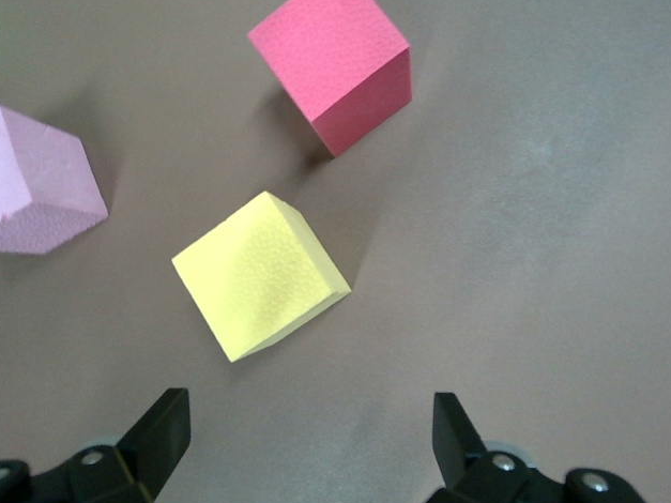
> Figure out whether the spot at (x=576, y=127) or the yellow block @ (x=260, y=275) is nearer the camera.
the yellow block @ (x=260, y=275)
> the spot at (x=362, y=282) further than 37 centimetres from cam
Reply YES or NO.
NO
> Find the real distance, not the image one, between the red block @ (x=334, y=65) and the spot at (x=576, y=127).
14.5 centimetres
